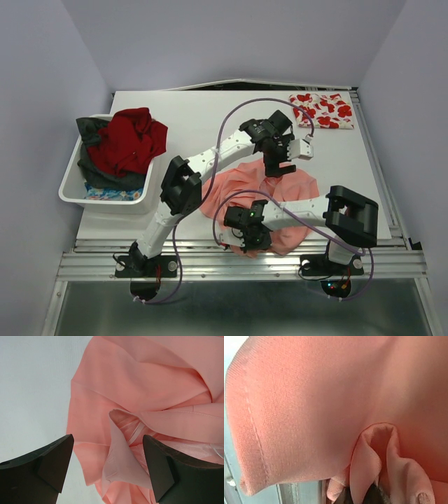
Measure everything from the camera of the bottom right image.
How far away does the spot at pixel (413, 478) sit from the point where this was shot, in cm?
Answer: 11.1 centimetres
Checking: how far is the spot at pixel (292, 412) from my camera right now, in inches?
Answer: 3.2 inches
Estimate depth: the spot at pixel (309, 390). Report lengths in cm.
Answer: 8.1 centimetres
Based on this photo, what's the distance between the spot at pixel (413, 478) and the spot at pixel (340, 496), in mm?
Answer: 31 millimetres
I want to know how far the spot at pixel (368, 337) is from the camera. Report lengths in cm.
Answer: 8.2 centimetres
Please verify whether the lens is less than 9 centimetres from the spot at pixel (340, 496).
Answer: no
